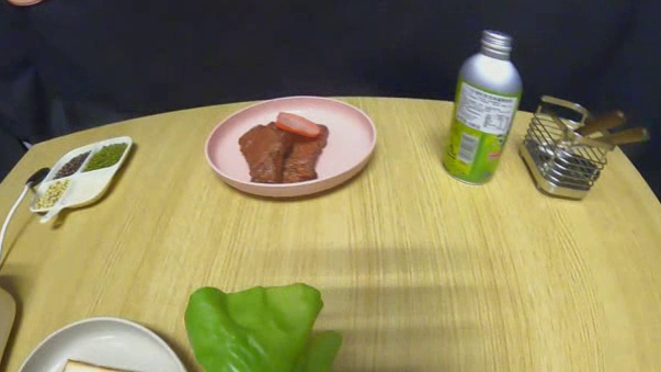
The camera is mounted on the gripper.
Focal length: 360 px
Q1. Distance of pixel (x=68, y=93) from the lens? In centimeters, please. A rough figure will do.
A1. Roughly 74 cm.

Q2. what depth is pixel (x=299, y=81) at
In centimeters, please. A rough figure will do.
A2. The depth is 61 cm.

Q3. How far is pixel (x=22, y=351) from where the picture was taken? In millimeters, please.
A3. 228 mm or so.

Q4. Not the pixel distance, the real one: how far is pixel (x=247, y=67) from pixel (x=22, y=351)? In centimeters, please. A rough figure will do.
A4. Best guess: 59 cm.

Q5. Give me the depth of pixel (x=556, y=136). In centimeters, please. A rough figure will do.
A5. Somewhere near 35 cm.

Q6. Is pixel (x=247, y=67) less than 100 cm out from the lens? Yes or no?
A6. Yes

